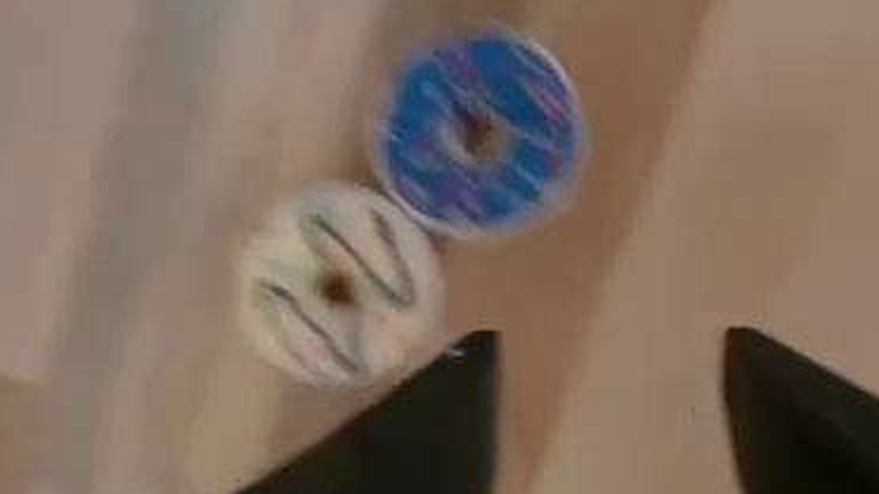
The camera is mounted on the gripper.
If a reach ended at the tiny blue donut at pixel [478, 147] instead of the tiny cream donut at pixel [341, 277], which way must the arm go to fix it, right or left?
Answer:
Left
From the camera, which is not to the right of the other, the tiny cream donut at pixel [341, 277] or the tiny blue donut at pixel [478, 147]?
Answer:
The tiny cream donut
